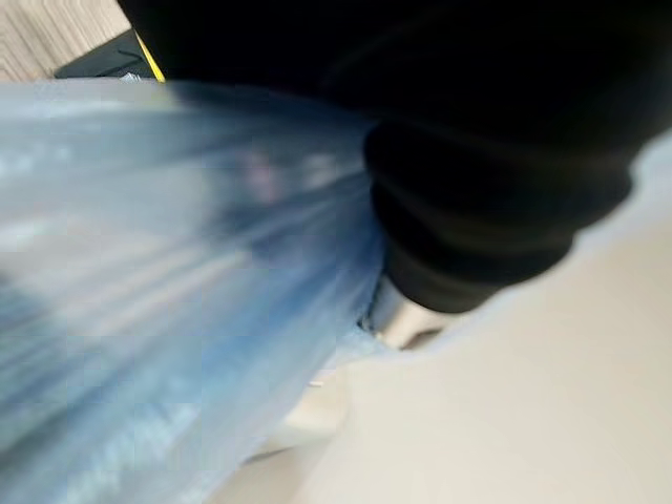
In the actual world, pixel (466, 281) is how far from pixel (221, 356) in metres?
0.055 m
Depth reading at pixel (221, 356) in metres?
0.074 m
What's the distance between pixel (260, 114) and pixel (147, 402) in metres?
0.062 m
